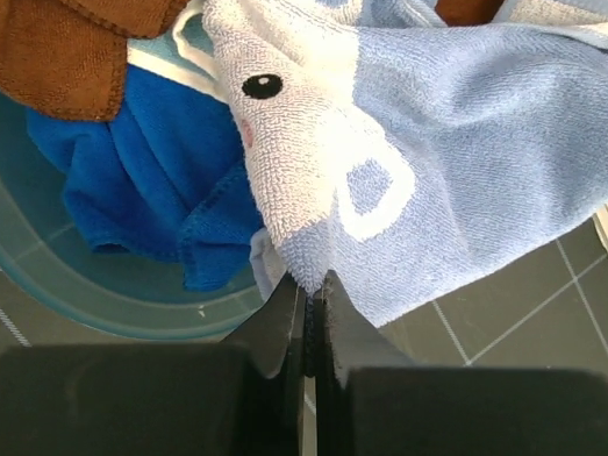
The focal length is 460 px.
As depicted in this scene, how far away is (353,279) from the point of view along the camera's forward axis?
0.540ft

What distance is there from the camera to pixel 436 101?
0.185 m

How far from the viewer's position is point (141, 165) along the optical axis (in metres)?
0.205

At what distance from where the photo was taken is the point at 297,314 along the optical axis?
0.101 m

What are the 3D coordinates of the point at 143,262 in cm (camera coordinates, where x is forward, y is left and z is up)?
(19.6, 6.8, -1.5)

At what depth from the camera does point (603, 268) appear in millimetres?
337

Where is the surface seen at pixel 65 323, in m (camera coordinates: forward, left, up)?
(0.249, 0.129, -0.052)

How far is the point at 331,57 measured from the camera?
171 millimetres

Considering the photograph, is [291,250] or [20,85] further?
[20,85]

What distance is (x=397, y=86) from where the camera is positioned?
0.181 meters

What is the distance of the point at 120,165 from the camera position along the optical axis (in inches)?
8.06

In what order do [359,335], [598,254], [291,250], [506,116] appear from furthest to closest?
[598,254] → [506,116] → [291,250] → [359,335]

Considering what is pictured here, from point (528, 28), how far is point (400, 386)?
0.699 feet

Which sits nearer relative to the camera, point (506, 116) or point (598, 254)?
point (506, 116)

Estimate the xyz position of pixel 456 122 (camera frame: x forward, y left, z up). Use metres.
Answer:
(0.192, -0.065, 0.045)

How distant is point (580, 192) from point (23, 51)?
0.237 metres

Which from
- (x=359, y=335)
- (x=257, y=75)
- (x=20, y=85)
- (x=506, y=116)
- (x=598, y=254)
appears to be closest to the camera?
(x=359, y=335)

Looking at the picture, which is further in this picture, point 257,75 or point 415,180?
point 415,180

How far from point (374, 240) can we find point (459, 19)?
14.0 cm

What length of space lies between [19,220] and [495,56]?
0.663ft

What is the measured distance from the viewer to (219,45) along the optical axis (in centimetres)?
16.7

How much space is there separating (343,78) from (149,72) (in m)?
0.086
